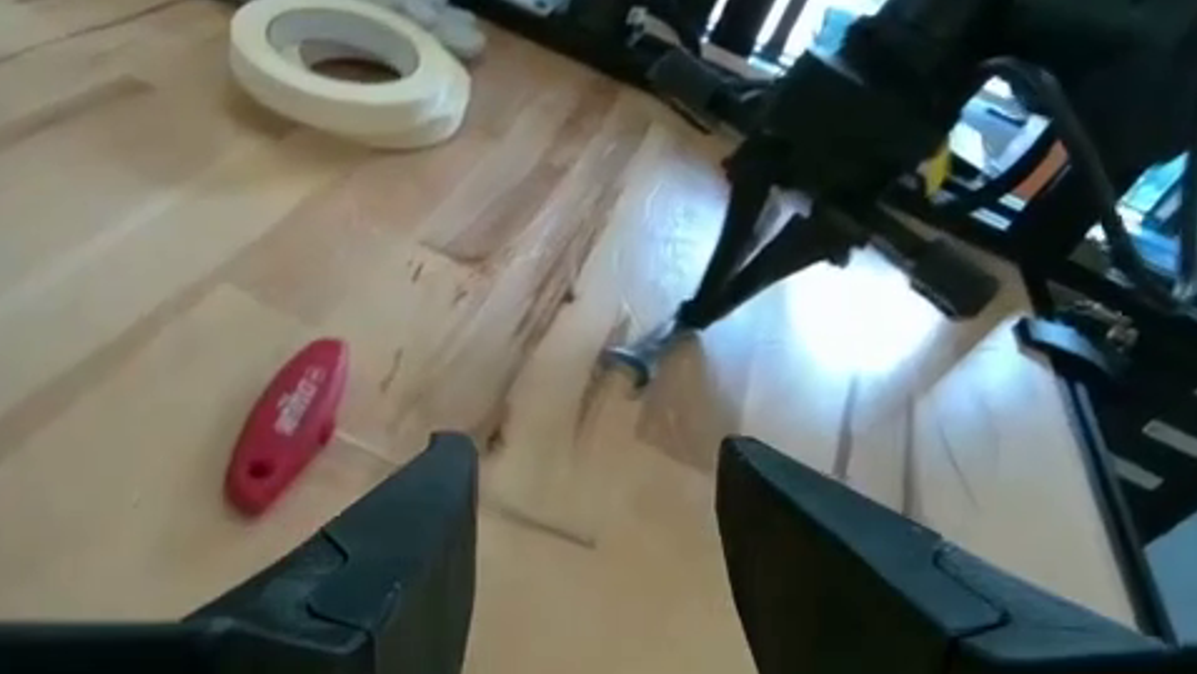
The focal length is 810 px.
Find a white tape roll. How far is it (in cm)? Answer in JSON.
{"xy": [291, 28], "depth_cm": 45.1}
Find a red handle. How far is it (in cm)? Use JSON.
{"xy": [286, 434], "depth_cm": 26.6}
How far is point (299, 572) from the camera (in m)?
0.068
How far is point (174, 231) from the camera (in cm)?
34.3
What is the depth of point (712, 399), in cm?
36.9
